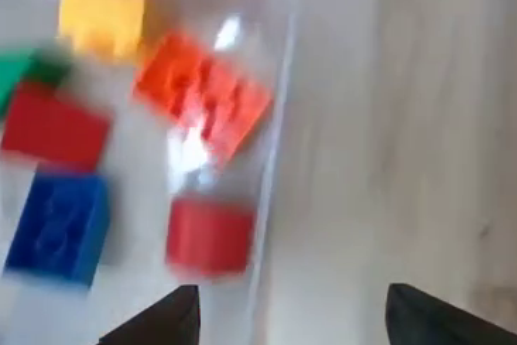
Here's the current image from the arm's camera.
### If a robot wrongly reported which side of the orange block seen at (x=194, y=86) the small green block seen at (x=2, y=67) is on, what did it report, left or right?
Right.

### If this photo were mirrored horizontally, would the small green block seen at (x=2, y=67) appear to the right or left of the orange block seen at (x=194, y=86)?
Right.

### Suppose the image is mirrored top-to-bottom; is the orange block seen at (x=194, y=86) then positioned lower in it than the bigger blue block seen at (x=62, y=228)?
Yes.

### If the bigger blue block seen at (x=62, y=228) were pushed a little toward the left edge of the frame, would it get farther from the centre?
Yes.

